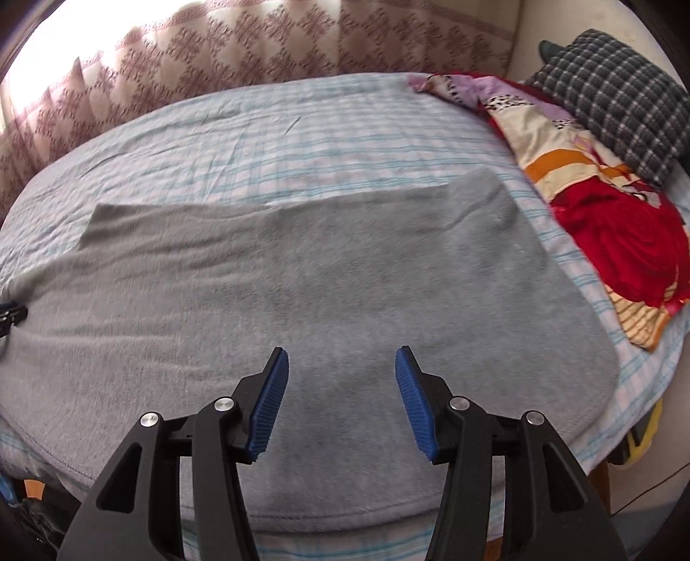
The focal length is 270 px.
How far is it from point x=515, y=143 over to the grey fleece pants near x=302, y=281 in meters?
0.358m

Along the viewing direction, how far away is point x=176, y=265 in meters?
0.201m

